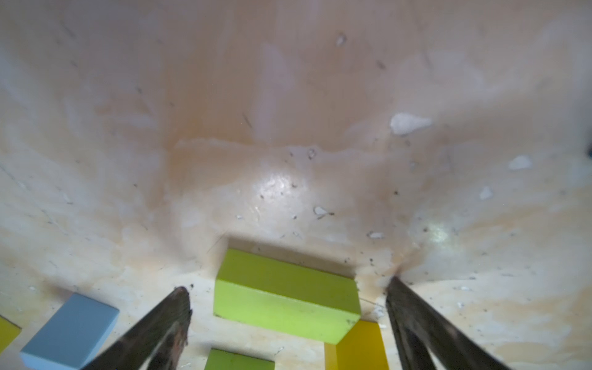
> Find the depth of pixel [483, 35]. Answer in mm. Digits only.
46
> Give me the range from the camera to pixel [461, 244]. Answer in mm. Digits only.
78
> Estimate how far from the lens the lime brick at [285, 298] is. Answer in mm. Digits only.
82
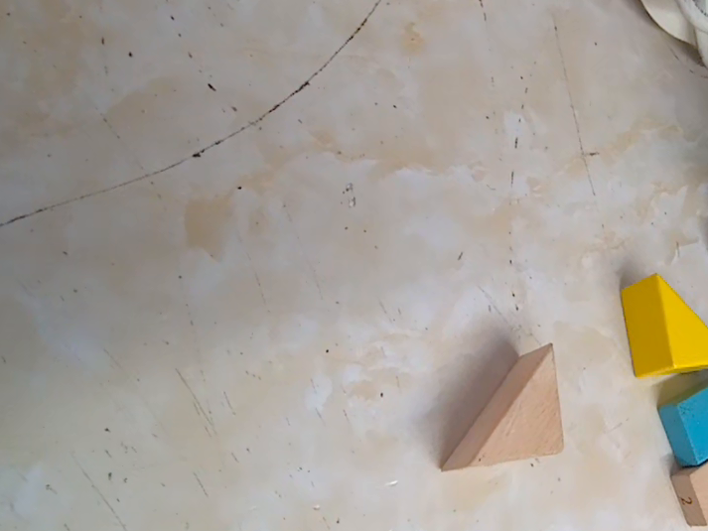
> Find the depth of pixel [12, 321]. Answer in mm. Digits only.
239
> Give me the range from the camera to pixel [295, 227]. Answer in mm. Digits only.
269
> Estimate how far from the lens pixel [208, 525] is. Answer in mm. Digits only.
232
